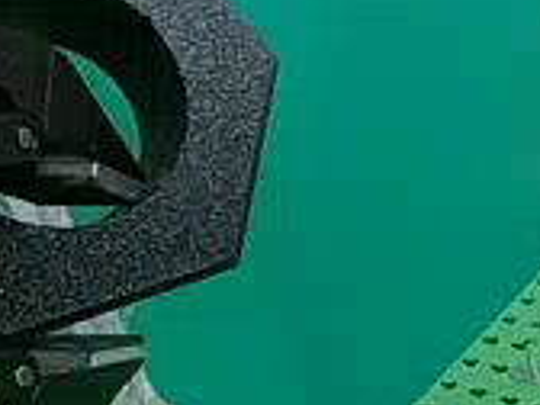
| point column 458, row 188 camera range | 36.4 in |
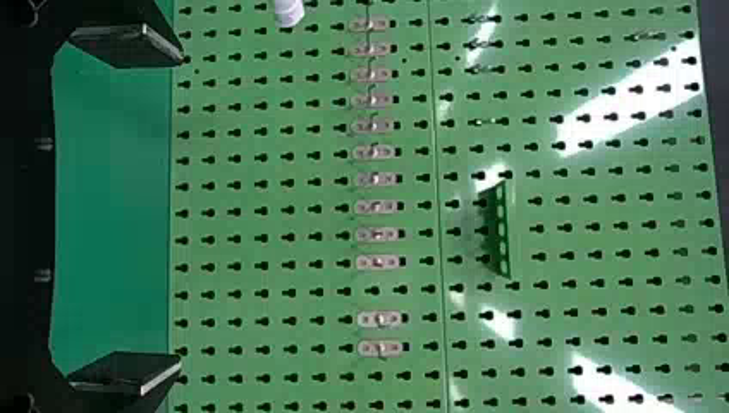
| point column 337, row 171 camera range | 27.1 in |
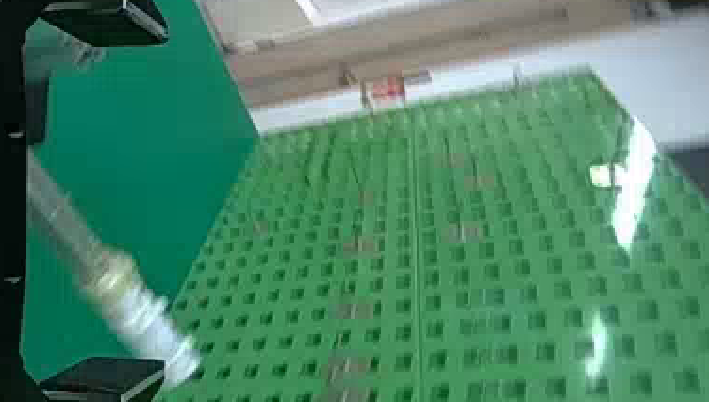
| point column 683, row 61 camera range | 45.8 in |
